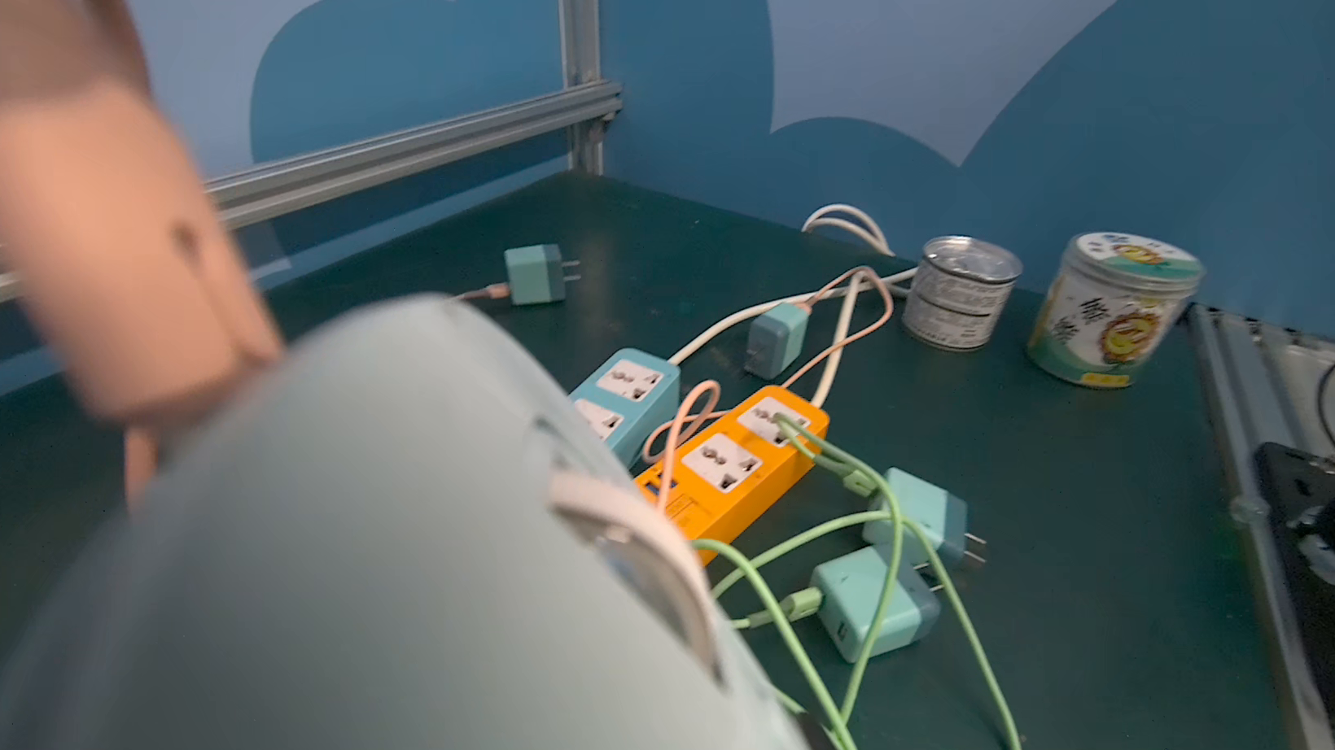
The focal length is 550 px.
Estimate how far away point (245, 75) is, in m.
0.423
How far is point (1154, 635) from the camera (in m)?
0.272
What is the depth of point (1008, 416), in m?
0.388
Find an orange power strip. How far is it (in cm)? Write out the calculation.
Location: (741, 464)
Endpoints: (710, 425), (777, 499)
Span in the image = √((777 - 710)² + (499 - 425)²) = 100 px
True span ≈ 5.3 cm
Depth = focal length × true span / span in the image = 550 × 5.3 / 100 = 29.1 cm
